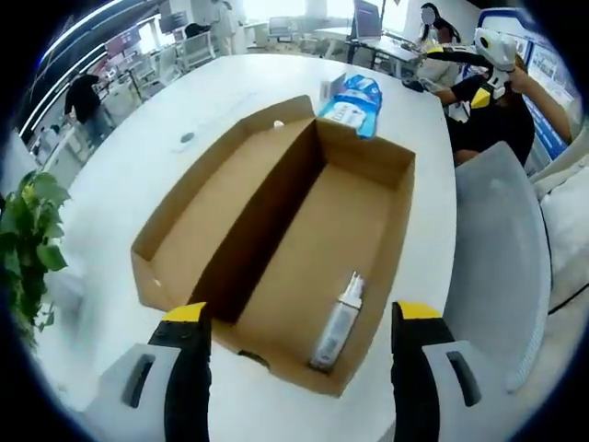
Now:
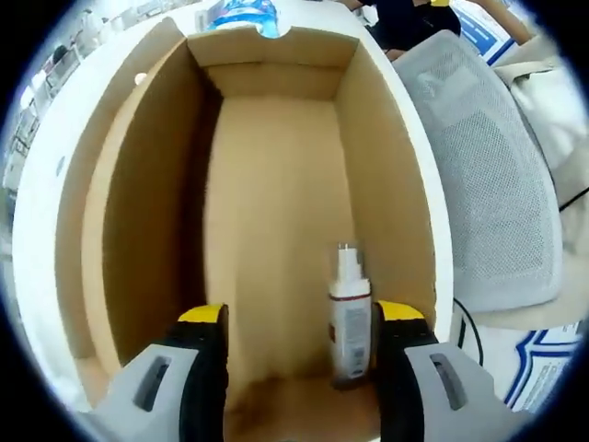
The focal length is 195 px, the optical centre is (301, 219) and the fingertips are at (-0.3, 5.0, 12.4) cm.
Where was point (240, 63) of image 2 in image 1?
[341, 146]
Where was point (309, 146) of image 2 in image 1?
[365, 214]
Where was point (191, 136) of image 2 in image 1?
[299, 180]
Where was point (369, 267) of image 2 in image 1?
[365, 295]
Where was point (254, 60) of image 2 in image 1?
[349, 147]
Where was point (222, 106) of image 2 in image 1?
[324, 168]
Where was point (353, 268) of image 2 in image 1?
[357, 290]
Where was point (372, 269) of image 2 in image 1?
[367, 296]
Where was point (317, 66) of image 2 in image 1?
[386, 164]
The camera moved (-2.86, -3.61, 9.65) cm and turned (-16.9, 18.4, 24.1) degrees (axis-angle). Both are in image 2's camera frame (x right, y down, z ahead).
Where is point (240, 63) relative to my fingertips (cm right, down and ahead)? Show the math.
Same point in image 1: (341, 146)
Lens distortion: too large to triangulate
Estimated depth ≈ 13.1 cm
Right of the camera ≈ -5.6 cm
Down from the camera ≈ -14.3 cm
Offset = (right, down, depth) - fingertips = (-5.6, -14.3, 13.1) - (-0.3, 5.0, 12.4) = (-5.3, -19.3, 0.7) cm
Is that point where the fingertips would close? no
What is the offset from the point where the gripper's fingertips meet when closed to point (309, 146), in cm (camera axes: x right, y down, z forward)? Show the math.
Same point in image 1: (365, 214)
Lens distortion: too large to triangulate
Estimated depth ≈ 17.5 cm
Right of the camera ≈ 0.8 cm
Down from the camera ≈ -6.8 cm
Offset = (right, down, depth) - fingertips = (0.8, -6.8, 17.5) - (-0.3, 5.0, 12.4) = (1.1, -11.8, 5.1) cm
Is that point where the fingertips would close? no
